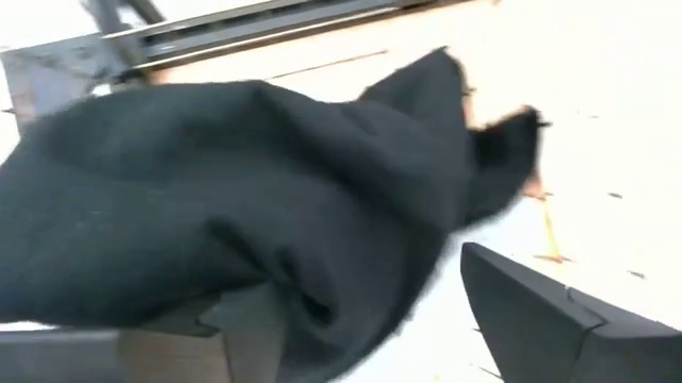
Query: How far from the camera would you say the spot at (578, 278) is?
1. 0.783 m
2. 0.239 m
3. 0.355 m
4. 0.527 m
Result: 2
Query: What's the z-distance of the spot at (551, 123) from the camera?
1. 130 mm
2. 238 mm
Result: 2
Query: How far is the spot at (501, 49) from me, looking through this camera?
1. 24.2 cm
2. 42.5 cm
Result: 1
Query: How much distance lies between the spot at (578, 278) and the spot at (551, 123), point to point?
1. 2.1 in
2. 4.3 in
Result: 2
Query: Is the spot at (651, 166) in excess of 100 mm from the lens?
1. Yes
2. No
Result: 1
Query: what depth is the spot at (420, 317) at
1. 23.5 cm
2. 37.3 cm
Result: 1
